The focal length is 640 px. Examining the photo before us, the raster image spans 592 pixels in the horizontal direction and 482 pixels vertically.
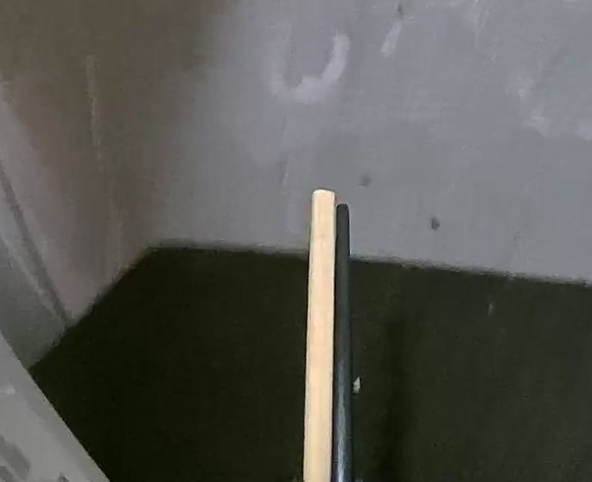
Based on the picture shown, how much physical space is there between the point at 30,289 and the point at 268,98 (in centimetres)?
42.0

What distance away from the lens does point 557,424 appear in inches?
8.64

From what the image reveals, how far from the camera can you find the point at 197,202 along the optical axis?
1.389 feet

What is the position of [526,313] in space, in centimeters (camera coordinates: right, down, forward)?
(10.4, 3.1, 27.4)

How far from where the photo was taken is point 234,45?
33.6 centimetres

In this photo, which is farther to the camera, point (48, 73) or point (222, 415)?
point (48, 73)

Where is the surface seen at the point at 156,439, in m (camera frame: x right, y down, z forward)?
(-0.064, 0.089, 0.277)

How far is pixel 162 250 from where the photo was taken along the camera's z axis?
1.413ft

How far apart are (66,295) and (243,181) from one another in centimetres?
30.8

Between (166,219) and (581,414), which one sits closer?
(581,414)

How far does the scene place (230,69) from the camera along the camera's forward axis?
13.65 inches

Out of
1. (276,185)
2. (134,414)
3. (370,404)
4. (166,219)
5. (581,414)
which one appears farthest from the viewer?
(166,219)

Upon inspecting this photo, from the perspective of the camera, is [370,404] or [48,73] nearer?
[370,404]

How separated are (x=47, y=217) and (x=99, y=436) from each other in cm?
30.4

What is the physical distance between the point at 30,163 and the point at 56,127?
0.221 ft

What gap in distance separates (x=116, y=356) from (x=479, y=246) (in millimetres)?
206

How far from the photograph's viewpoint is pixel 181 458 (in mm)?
263

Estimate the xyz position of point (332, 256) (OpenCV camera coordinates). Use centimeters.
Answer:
(0.8, 0.3, 14.3)

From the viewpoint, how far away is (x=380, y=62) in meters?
0.299

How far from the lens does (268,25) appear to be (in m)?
0.318

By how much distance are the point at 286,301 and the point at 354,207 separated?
67 mm

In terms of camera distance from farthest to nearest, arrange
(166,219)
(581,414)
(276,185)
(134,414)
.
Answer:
(166,219), (276,185), (134,414), (581,414)

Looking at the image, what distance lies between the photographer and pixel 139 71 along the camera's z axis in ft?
1.251
